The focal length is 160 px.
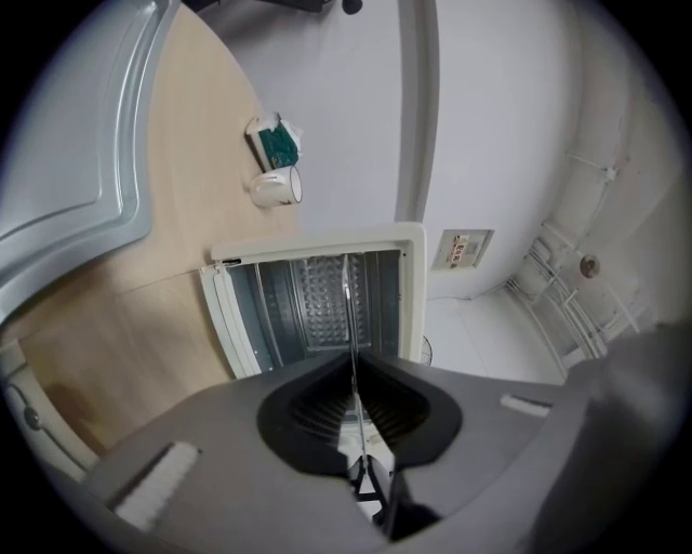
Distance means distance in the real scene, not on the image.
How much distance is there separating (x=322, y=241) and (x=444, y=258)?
143.8 centimetres

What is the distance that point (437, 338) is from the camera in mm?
1405

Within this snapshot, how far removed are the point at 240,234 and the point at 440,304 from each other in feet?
6.195

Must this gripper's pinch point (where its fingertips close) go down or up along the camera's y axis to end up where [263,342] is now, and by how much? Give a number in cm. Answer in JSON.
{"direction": "down", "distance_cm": 5.1}

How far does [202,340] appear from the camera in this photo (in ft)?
0.496

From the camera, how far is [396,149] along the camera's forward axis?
82.1 cm

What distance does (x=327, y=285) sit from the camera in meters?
0.417

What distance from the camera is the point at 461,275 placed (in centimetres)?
144.9

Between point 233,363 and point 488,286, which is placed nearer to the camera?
point 233,363

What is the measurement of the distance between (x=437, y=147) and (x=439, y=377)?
109.2 centimetres

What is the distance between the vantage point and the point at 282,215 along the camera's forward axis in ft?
1.435

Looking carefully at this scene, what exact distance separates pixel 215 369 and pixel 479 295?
2.354 meters

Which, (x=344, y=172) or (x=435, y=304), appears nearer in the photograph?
(x=344, y=172)

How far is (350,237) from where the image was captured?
158 millimetres

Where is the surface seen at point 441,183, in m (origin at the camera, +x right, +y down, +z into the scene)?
(0.569, -0.580, 0.845)

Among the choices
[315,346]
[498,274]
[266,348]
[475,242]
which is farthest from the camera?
[498,274]

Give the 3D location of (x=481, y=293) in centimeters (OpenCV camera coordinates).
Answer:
(165.1, 20.2, 170.6)

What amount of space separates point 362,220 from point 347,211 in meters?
0.131

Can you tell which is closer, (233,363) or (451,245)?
(233,363)

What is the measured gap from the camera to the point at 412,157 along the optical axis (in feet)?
2.788

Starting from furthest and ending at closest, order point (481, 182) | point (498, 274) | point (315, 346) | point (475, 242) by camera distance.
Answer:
1. point (498, 274)
2. point (475, 242)
3. point (481, 182)
4. point (315, 346)

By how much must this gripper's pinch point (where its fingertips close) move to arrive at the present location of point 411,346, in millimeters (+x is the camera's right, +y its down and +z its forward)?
(71, 35, 82)

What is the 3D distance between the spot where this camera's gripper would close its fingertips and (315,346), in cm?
39.3

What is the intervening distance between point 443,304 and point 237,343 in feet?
6.279

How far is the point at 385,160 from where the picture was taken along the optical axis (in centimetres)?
86.9

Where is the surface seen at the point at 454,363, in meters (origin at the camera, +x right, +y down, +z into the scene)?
(0.949, 0.770, 1.224)

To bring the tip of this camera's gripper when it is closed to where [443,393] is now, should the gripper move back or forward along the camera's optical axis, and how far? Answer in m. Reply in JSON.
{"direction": "back", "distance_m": 0.059}
